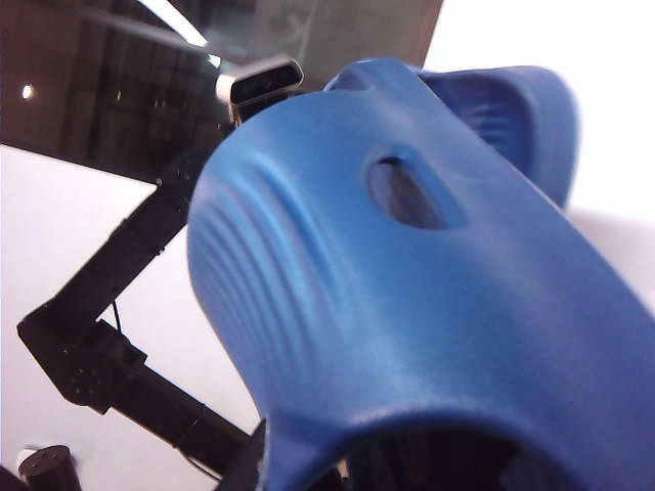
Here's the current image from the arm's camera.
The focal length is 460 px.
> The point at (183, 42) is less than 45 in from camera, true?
No
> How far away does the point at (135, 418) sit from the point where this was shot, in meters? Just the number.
0.528
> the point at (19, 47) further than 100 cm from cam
Yes
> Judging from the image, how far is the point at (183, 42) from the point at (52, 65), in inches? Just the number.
30.6
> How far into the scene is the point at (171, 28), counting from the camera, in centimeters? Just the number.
270.7
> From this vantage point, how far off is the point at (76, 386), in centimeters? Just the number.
50.8
